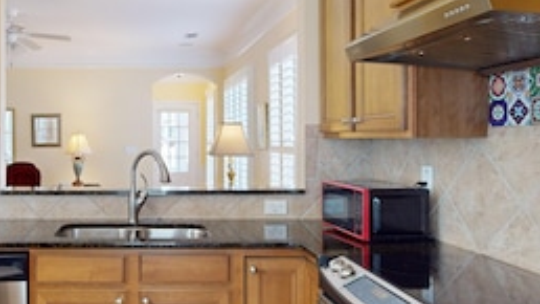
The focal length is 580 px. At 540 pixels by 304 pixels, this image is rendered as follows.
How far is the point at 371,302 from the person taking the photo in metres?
1.74

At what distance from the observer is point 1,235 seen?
7.88ft

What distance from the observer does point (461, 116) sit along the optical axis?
7.80 ft

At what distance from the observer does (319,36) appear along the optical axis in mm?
3082

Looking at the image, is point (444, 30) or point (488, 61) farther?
point (488, 61)

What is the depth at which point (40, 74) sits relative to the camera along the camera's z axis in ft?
25.8

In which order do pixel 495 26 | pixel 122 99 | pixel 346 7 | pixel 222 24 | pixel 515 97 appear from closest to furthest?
pixel 495 26 < pixel 515 97 < pixel 346 7 < pixel 222 24 < pixel 122 99

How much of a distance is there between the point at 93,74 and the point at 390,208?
6.32 m

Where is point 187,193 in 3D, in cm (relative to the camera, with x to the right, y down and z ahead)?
(-45, 22, 305)

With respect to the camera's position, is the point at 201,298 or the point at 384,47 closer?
the point at 384,47

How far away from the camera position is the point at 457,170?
2.57 meters

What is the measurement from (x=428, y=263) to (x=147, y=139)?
657cm

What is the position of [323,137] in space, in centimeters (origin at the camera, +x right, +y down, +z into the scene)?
(24, -8, 312)

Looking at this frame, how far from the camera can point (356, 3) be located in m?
2.63

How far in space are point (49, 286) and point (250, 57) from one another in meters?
4.41

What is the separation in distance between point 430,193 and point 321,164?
592mm

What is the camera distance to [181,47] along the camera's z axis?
7464mm

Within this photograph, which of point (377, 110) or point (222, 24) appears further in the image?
point (222, 24)

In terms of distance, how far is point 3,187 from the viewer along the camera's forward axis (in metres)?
2.83

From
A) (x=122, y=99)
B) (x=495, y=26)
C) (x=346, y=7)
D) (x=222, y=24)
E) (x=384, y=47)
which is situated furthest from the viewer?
(x=122, y=99)

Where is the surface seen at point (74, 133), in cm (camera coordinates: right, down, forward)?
(-283, -27, 801)

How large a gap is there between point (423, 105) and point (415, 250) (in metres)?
0.56

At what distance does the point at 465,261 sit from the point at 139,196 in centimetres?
148
